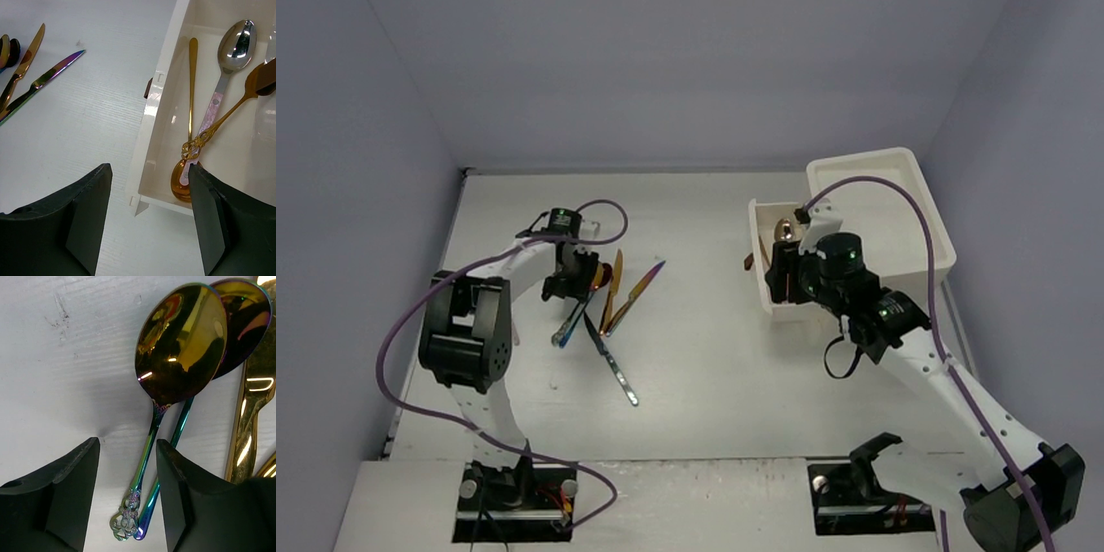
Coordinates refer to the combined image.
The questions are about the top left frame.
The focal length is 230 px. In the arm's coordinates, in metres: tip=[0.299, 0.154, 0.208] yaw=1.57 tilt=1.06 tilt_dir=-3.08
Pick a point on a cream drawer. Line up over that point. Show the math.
Cream drawer: pixel (159, 103)
Going straight down, the gripper lands at: (162, 175)
Gap right in the image ≈ 0.003 m
Gap up in the image ≈ 0.068 m
Image right, in the arm's axes = (cos(yaw), sin(yaw)) = (cos(1.57), sin(1.57)) = (0.001, 1.000)
Image up, in the arm's axes = (-sin(yaw), cos(yaw)) = (-1.000, 0.001)
Move = gap right × image right + gap up × image up = 0.003 × (0.001, 1.000) + 0.068 × (-1.000, 0.001) = (-0.068, 0.003) m
Target = tip + move = (0.299, 0.154) + (-0.068, 0.003) = (0.231, 0.157) m
Length of the move = √((-0.068)² + 0.003²) = 0.068 m
Lined up before moving (within 0.02 m)? 0.068 ≥ 0.02, so no
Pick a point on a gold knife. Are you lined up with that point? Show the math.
Gold knife: pixel (21, 69)
Going straight down, the gripper lands at: (162, 175)
Gap right in the image ≈ -0.267 m
Gap up in the image ≈ 0.203 m
Image right, in the arm's axes = (cos(yaw), sin(yaw)) = (cos(1.57), sin(1.57)) = (0.001, 1.000)
Image up, in the arm's axes = (-sin(yaw), cos(yaw)) = (-1.000, 0.001)
Move = gap right × image right + gap up × image up = -0.267 × (0.001, 1.000) + 0.203 × (-1.000, 0.001) = (-0.203, -0.267) m
Target = tip + move = (0.299, 0.154) + (-0.203, -0.267) = (0.096, -0.113) m
Length of the move = √((-0.203)² + (-0.267)²) = 0.335 m
Lined up (within 0.02 m)? 0.335 ≥ 0.02, so no
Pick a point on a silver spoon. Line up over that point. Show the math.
Silver spoon: pixel (235, 46)
Going straight down, the gripper lands at: (162, 175)
Gap right in the image ≈ 0.091 m
Gap up in the image ≈ 0.147 m
Image right, in the arm's axes = (cos(yaw), sin(yaw)) = (cos(1.57), sin(1.57)) = (0.001, 1.000)
Image up, in the arm's axes = (-sin(yaw), cos(yaw)) = (-1.000, 0.001)
Move = gap right × image right + gap up × image up = 0.091 × (0.001, 1.000) + 0.147 × (-1.000, 0.001) = (-0.147, 0.091) m
Target = tip + move = (0.299, 0.154) + (-0.147, 0.091) = (0.152, 0.245) m
Length of the move = √((-0.147)² + 0.091²) = 0.173 m
Lined up before moving (within 0.02 m)? 0.173 ≥ 0.02, so no
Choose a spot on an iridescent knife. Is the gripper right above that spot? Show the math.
Iridescent knife: pixel (47, 80)
Going straight down, the gripper lands at: (162, 175)
Gap right in the image ≈ -0.213 m
Gap up in the image ≈ 0.176 m
Image right, in the arm's axes = (cos(yaw), sin(yaw)) = (cos(1.57), sin(1.57)) = (0.001, 1.000)
Image up, in the arm's axes = (-sin(yaw), cos(yaw)) = (-1.000, 0.001)
Move = gap right × image right + gap up × image up = -0.213 × (0.001, 1.000) + 0.176 × (-1.000, 0.001) = (-0.176, -0.213) m
Target = tip + move = (0.299, 0.154) + (-0.176, -0.213) = (0.123, -0.059) m
Length of the move = √((-0.176)² + (-0.213)²) = 0.276 m
Lined up (within 0.02 m)? 0.276 ≥ 0.02, so no
